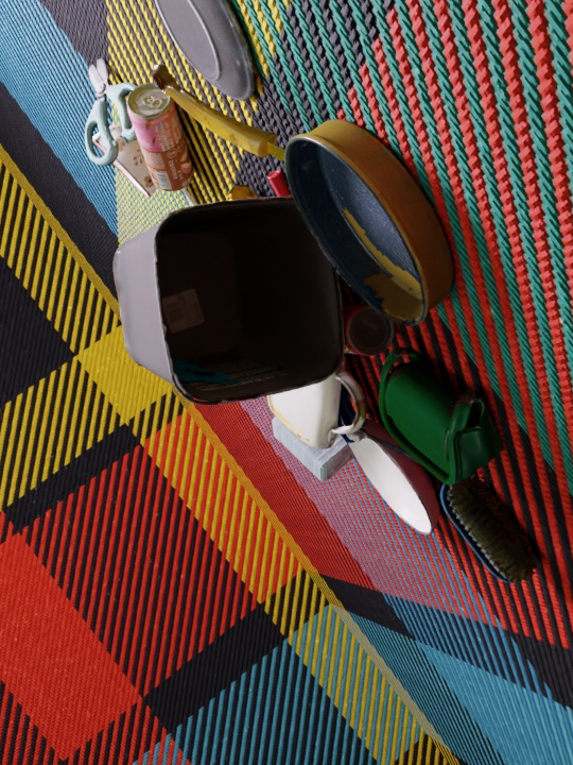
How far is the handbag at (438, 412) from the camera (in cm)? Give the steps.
Opposite edges: (382, 366), (496, 455)
Physical size: about 15.0 cm
Apparent size = sqrt((496 - 382)^2 + (455 - 366)^2) = 145 px
Focal length: about 970 px
Distance = focal length * physical size / apparent size = 970 * 15.0 / 145 = 100.3 cm
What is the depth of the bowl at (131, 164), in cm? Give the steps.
Opposite edges: (115, 124), (144, 195)
Physical size: about 10.9 cm
Apparent size = sqrt((144 - 115)^2 + (195 - 124)^2) = 77 px
Distance = focal length * physical size / apparent size = 970 * 10.9 / 77 = 137.3 cm
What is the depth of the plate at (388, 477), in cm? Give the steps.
Opposite edges: (355, 441), (434, 530)
Physical size: about 16.2 cm
Apparent size = sqrt((434 - 355)^2 + (530 - 441)^2) = 119 px
Distance = focal length * physical size / apparent size = 970 * 16.2 / 119 = 132.1 cm
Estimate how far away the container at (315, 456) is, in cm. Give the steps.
Opposite edges: (274, 417), (334, 474)
Physical size: about 12.7 cm
Apparent size = sqrt((334 - 274)^2 + (474 - 417)^2) = 83 px
Distance = focal length * physical size / apparent size = 970 * 12.7 / 83 = 148.4 cm
